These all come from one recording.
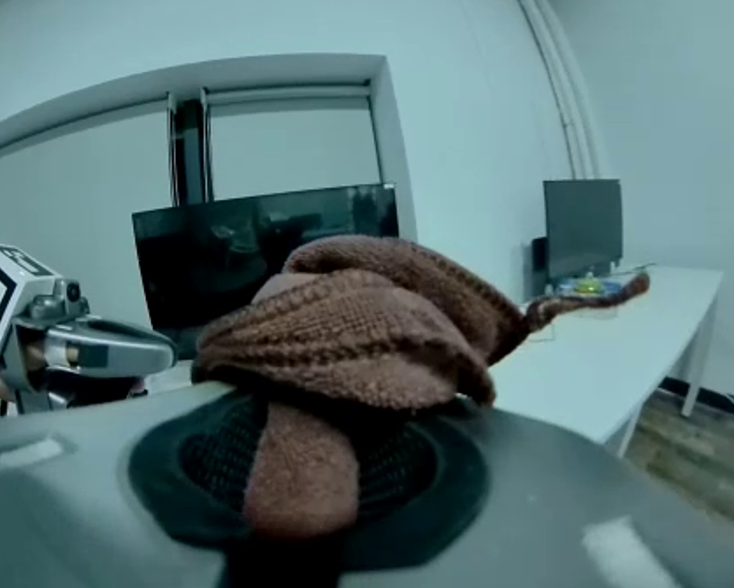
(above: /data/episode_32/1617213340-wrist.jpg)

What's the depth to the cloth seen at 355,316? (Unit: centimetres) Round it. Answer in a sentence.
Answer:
Its depth is about 8 centimeters.
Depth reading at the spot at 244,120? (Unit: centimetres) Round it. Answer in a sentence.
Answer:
That's 83 centimeters.
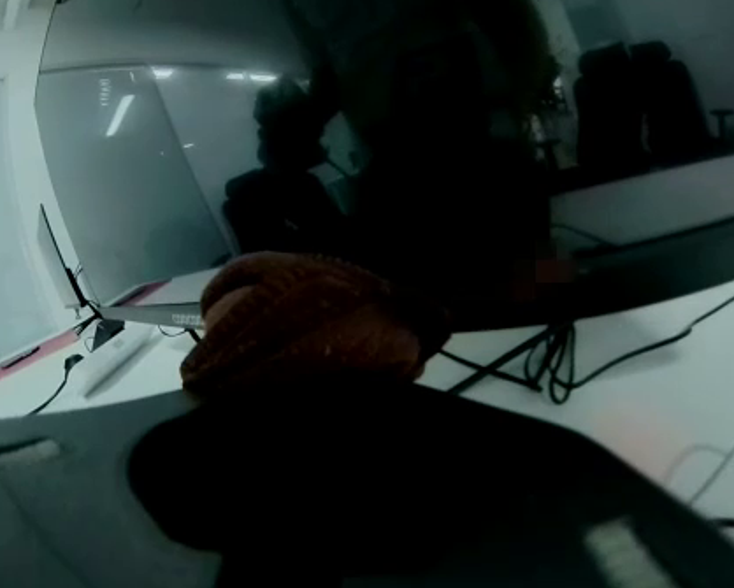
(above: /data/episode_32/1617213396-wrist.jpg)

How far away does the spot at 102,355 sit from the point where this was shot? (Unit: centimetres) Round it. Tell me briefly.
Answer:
About 30 centimeters.
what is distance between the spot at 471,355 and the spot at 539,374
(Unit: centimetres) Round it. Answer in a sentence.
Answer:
My estimate is 5 centimeters.
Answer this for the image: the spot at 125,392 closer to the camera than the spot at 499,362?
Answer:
No
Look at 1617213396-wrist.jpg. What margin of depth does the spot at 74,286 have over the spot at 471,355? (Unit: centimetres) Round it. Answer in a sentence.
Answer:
The spot at 74,286 is 32 centimeters farther back.
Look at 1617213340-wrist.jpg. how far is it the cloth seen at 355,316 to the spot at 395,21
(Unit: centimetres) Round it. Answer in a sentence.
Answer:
They're about 133 centimeters apart.
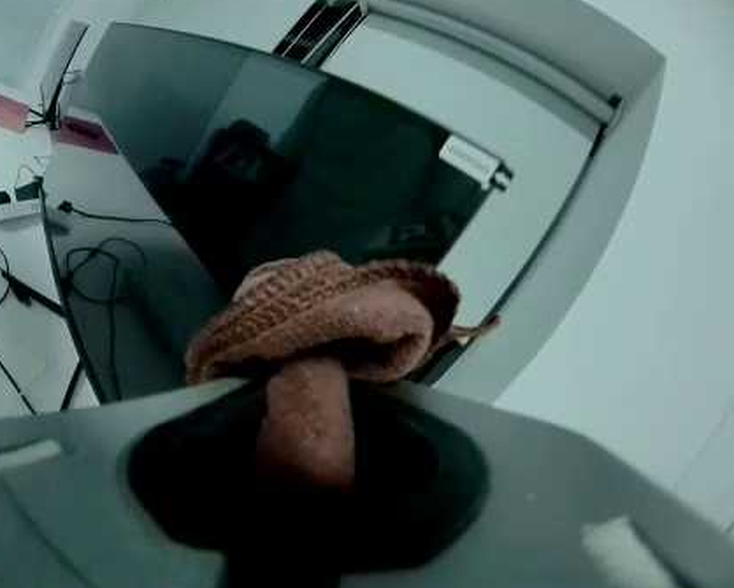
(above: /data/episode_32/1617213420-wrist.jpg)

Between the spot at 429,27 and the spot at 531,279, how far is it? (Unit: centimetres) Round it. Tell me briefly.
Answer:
67 centimeters
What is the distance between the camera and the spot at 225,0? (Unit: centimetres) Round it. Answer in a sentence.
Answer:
The depth is 52 centimeters.
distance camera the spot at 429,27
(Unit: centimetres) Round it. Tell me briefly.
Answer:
About 49 centimeters.
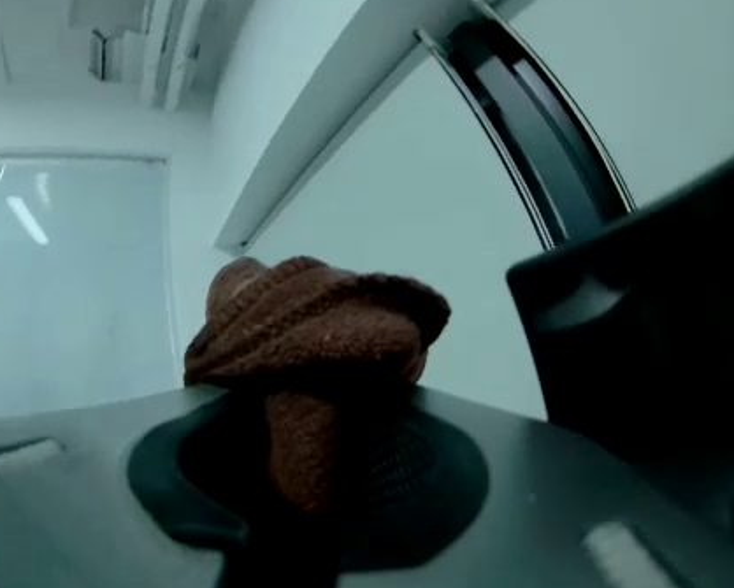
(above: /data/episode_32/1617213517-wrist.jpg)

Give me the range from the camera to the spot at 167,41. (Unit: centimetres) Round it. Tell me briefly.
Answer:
About 82 centimeters.
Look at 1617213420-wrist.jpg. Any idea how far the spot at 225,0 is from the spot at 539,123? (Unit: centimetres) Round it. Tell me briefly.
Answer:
Somewhere around 116 centimeters.
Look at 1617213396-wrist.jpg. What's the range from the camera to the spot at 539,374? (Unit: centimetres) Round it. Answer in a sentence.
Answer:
The camera is 18 centimeters from the spot at 539,374.
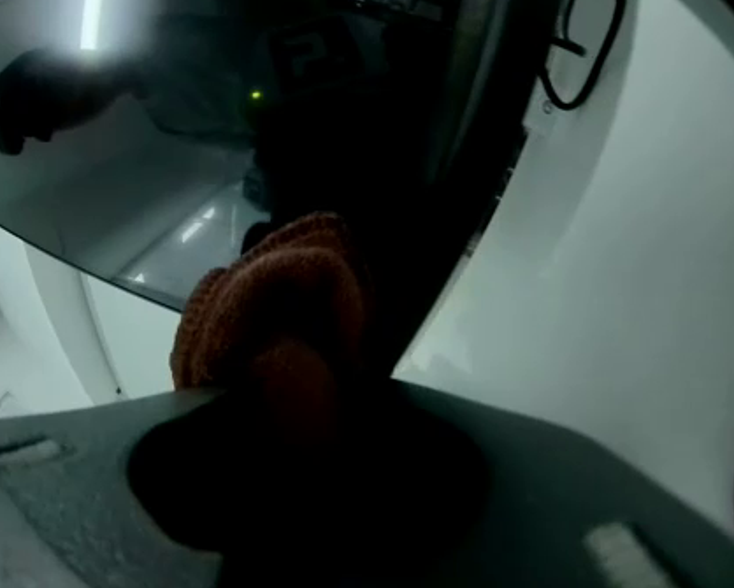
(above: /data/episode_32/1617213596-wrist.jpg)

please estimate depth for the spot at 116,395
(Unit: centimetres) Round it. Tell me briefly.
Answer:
Around 101 centimeters.
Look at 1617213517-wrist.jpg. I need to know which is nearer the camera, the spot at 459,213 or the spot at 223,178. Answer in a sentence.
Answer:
The spot at 459,213 is in front.
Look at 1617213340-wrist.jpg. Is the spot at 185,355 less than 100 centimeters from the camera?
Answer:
Yes
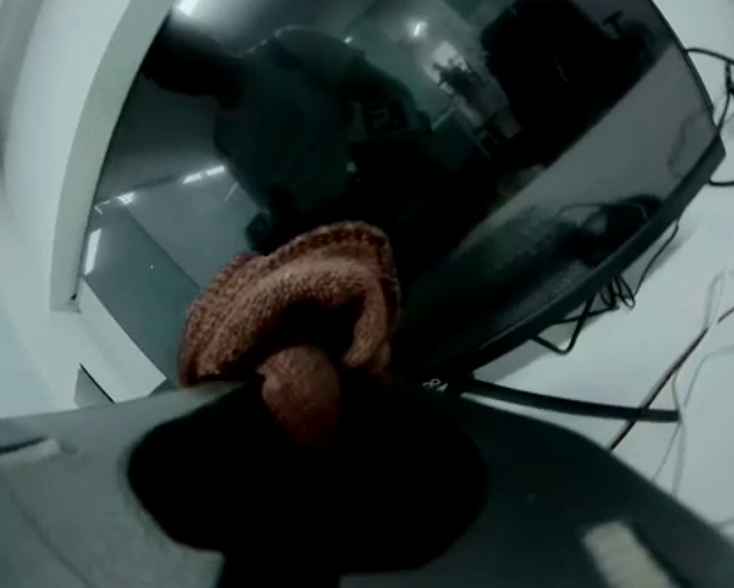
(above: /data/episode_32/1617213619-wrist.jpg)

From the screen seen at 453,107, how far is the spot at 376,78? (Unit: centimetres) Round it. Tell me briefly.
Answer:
Close to 5 centimeters.
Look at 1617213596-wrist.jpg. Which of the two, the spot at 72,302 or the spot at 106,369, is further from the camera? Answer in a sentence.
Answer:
That's the spot at 106,369.
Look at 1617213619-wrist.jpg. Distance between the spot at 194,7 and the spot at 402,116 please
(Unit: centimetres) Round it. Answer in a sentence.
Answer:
It's about 17 centimeters.
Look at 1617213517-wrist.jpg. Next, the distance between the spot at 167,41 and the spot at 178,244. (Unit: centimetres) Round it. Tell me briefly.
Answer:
Estimated: 128 centimeters.
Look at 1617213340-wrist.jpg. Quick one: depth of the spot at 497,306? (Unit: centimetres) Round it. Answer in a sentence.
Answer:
It's 11 centimeters away.
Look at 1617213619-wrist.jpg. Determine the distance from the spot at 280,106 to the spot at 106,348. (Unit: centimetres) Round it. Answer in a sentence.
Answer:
My estimate is 173 centimeters.
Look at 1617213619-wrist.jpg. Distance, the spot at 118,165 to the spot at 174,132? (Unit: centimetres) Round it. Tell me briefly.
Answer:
Just about 9 centimeters.
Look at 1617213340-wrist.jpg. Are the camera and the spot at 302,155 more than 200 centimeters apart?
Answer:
No
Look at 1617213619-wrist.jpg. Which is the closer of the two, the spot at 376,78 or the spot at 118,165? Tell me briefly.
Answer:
The spot at 376,78.
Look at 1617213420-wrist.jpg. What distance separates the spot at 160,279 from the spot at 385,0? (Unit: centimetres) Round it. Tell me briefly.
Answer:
Roughly 96 centimeters.
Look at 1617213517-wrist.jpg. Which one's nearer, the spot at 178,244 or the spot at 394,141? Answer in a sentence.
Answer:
The spot at 394,141 is the nearer one.
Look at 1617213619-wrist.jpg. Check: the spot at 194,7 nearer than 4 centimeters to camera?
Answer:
No
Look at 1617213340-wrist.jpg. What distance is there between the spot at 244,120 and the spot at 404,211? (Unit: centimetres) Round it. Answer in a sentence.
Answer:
I'd say 74 centimeters.
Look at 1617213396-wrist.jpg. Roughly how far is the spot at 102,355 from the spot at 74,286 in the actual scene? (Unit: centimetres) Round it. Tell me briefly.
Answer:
Around 56 centimeters.
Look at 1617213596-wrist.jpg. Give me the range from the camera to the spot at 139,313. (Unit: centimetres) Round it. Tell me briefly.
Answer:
Maybe 64 centimeters.
